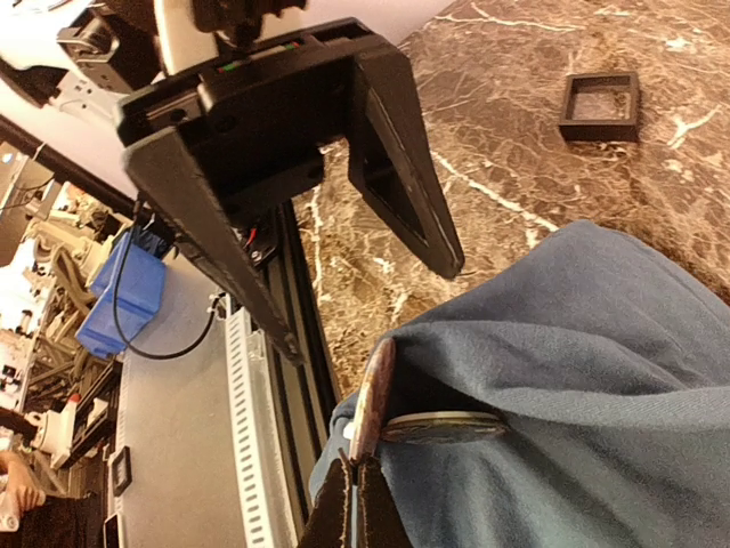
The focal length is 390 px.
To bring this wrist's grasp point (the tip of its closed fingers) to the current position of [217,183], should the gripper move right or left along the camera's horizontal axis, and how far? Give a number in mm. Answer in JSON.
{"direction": "left", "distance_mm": 51}

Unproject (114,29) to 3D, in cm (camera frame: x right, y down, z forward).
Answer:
(-12.9, -13.2, 15.3)

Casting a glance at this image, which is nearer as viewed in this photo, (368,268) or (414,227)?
(414,227)

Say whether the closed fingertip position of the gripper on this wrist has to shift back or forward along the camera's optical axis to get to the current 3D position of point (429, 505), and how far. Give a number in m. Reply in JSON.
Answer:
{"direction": "forward", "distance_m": 0.048}

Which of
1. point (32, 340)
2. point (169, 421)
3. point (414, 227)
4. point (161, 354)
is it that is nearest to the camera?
point (414, 227)

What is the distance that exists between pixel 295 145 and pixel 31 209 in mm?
947

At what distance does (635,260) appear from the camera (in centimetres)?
18.5

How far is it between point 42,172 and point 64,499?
800 millimetres

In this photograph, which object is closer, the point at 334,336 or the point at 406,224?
the point at 406,224

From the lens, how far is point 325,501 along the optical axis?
7.1 centimetres

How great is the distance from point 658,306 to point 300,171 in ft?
0.634

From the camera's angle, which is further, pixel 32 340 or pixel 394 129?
pixel 32 340

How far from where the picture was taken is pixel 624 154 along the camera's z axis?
0.817ft

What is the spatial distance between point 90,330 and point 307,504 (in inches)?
24.57

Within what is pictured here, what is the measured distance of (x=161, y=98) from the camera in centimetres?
10.8

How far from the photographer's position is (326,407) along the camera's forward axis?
33.1cm

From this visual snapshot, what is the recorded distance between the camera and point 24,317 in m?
2.778

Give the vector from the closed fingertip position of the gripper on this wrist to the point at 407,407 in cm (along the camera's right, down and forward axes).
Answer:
(1.6, -1.1, 2.3)

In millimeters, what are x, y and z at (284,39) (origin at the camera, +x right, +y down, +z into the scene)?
(-24, -79, 114)

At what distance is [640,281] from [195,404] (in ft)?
1.623

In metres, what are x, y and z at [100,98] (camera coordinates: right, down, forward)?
(-0.278, -0.193, 0.336)

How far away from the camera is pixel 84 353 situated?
2.218m

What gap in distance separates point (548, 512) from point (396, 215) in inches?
5.16

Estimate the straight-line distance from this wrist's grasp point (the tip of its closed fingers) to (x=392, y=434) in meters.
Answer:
0.019

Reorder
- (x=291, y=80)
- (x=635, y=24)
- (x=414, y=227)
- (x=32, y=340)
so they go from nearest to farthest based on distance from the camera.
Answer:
(x=291, y=80), (x=414, y=227), (x=635, y=24), (x=32, y=340)

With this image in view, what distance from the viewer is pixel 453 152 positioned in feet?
1.230

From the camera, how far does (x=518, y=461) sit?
13.2 cm
